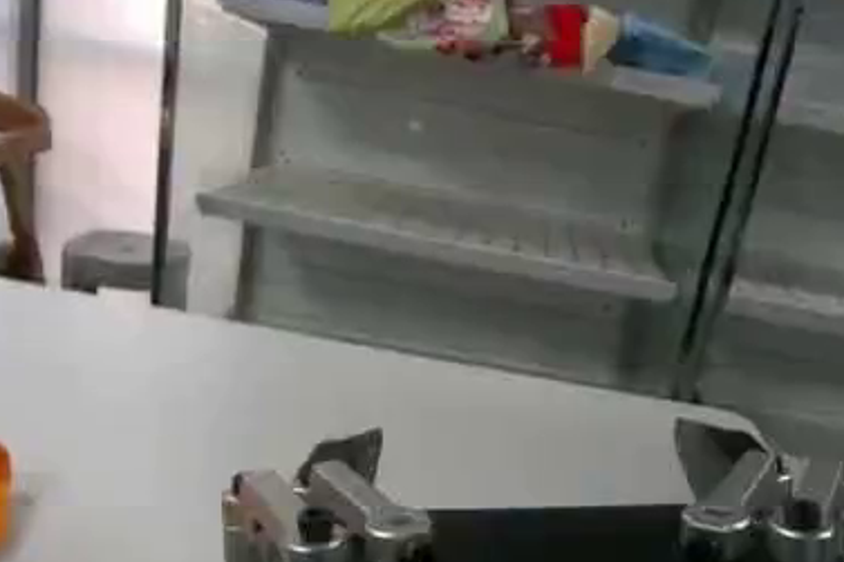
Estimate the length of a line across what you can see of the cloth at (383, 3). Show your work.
Real size: about 18.3 cm
Edge pixels: (330, 3), (437, 3)
Size in the image = 437 - 330 = 107 px
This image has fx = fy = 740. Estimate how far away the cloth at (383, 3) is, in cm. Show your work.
Distance = focal length * real size / size in the image = 740 * 18.3 / 107 = 126.6 cm
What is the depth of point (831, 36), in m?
1.324
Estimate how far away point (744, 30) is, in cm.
124.3
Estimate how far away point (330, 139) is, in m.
1.677
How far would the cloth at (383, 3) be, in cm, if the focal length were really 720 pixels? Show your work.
Distance = focal length * real size / size in the image = 720 * 18.3 / 107 = 123.1 cm
